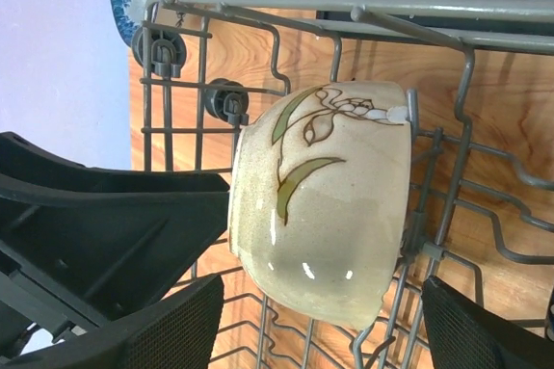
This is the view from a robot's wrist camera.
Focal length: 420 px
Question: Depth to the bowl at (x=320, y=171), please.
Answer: approximately 15 centimeters

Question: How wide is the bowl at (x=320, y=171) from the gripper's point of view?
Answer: approximately 7 centimeters

